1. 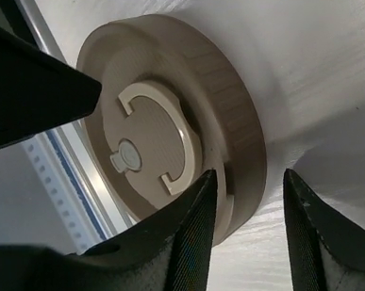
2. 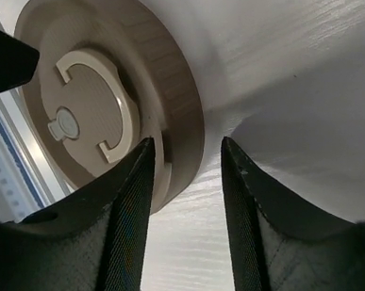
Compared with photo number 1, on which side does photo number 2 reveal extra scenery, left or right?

Right

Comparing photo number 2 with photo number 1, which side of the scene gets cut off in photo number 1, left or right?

Right

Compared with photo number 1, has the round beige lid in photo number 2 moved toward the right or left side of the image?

Left

